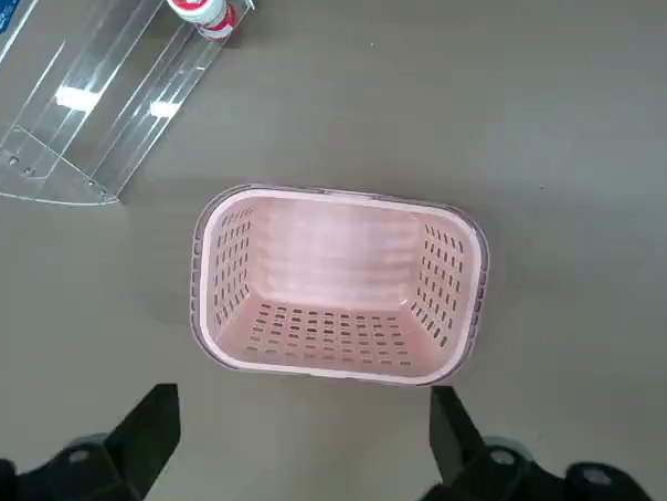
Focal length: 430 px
### Depth to pixel [28, 45], please. Answer in inches. Answer in a sentence.
It's about 21.1 inches away.

### Depth to the pink basket at pixel [339, 282], please. Answer in inches. Answer in a sentence.
It's about 24.1 inches away.

### Depth to pixel [363, 93], please. Answer in inches. Answer in a sentence.
It's about 22.3 inches away.

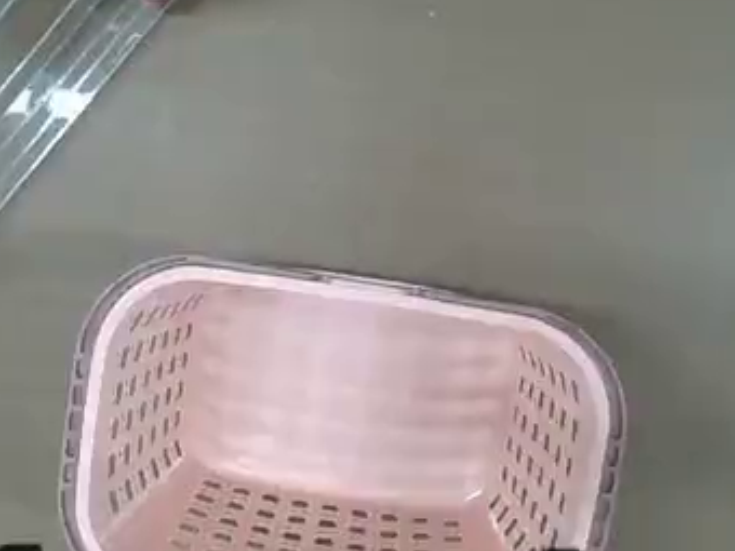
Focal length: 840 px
### Depth to the basket at pixel [338, 463], please. Answer in inches. Answer in a sentence.
It's about 24.6 inches away.

### Depth to pixel [608, 156], please. Answer in inches. Answer in a sentence.
It's about 24.1 inches away.

### Depth to pixel [615, 52], please. Answer in inches. Answer in a sentence.
It's about 23.9 inches away.

